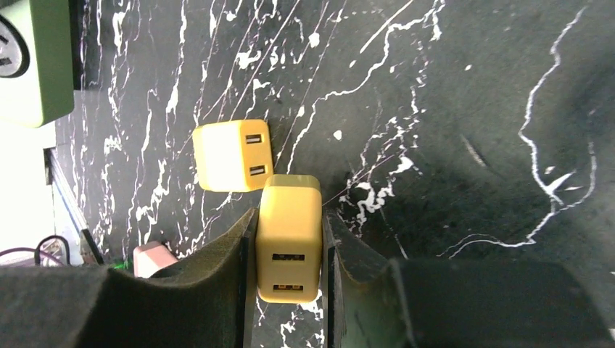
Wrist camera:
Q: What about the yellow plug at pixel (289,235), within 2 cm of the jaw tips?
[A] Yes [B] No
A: B
